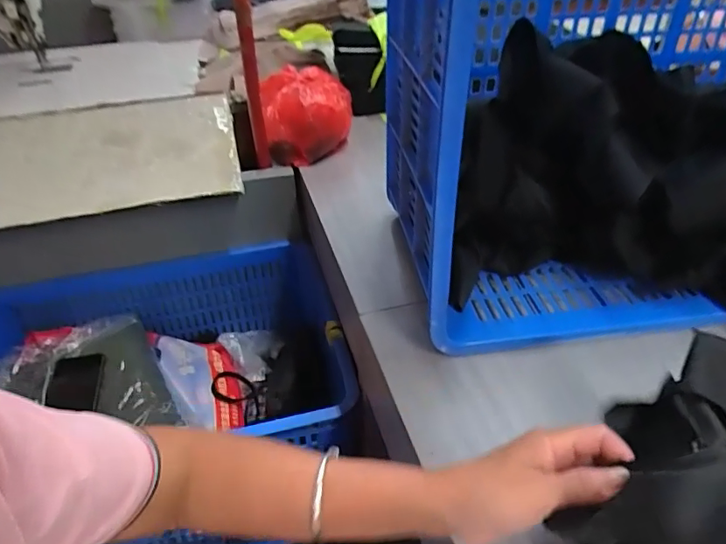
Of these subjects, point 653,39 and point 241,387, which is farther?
point 241,387

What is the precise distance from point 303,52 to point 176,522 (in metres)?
0.976

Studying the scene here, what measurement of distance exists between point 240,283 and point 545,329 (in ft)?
1.932

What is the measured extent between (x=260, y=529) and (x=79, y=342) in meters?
0.644

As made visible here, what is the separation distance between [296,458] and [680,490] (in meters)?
0.251

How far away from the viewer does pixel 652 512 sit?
28.4 centimetres

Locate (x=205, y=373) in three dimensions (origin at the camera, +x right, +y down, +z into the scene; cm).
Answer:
(-28.0, 18.2, 92.5)

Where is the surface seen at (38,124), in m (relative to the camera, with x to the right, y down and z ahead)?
(-0.638, -0.289, 1.018)

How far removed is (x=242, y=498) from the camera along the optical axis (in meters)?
0.383

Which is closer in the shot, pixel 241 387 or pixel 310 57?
pixel 241 387

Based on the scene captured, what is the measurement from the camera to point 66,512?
28.1 centimetres

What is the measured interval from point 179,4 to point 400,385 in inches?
65.07

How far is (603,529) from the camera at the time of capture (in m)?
0.306

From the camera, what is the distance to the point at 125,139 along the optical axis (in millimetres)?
967

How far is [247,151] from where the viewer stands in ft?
4.030

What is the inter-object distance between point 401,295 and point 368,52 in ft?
1.808

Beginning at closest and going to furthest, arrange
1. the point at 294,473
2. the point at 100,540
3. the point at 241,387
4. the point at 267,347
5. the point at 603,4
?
the point at 100,540, the point at 294,473, the point at 603,4, the point at 241,387, the point at 267,347

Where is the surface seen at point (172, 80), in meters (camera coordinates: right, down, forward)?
(-0.454, -0.456, 1.238)

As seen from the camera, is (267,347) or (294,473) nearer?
(294,473)

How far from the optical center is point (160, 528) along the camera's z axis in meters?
0.380

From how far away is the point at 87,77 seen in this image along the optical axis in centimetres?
130.7

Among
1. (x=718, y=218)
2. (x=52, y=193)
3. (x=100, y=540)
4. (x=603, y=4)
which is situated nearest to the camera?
(x=100, y=540)

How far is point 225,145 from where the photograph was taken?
3.040 feet
